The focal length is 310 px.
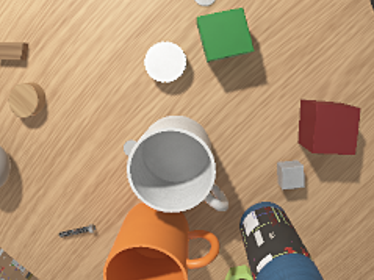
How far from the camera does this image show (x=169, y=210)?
0.301 metres

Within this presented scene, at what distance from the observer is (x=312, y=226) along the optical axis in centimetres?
39.2

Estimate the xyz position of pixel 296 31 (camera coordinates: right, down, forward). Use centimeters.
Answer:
(12.5, -13.1, 34.2)

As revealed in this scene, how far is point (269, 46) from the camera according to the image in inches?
13.67

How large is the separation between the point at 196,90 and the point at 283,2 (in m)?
0.148

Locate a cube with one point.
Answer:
(224, 35)

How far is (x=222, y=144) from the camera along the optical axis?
1.224 ft

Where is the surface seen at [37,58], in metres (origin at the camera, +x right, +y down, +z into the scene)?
(-0.184, -0.108, 0.355)

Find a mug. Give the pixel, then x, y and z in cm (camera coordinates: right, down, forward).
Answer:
(174, 166), at (-1.5, 3.2, 37.6)

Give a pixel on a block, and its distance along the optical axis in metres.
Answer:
(290,174), 0.350 metres

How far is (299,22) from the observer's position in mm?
340

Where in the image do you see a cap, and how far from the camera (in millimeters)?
[165, 61], 334 millimeters

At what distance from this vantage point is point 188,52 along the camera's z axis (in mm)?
352

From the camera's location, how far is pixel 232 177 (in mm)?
381

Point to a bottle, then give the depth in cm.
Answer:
(285, 271), 24.3 cm

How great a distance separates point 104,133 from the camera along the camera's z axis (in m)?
0.374

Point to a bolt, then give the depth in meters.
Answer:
(78, 230), 0.392 meters
